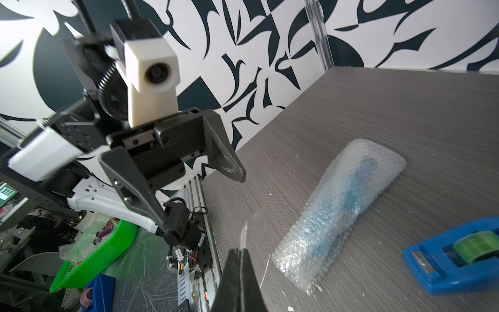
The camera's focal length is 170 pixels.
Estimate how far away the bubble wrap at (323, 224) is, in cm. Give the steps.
True span ≈ 29.4 cm
Edges: (285, 275), (382, 146)
Span in the image = √((382 − 285)² + (275 − 146)²) = 161 px
Depth = focal length × true span ÷ span in the image = 170 × 29.4 ÷ 161 = 31.0 cm
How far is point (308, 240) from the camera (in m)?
0.298
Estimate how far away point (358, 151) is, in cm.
35.1
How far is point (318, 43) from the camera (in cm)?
70.0
